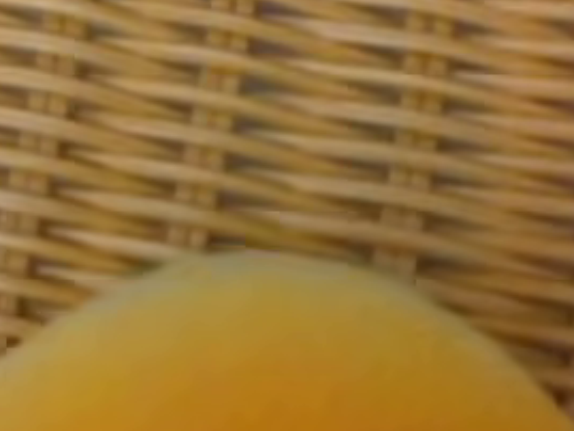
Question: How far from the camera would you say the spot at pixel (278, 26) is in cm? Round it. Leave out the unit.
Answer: 16

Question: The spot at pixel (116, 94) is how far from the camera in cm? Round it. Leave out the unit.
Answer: 16

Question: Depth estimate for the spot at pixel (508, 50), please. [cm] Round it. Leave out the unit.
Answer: 16

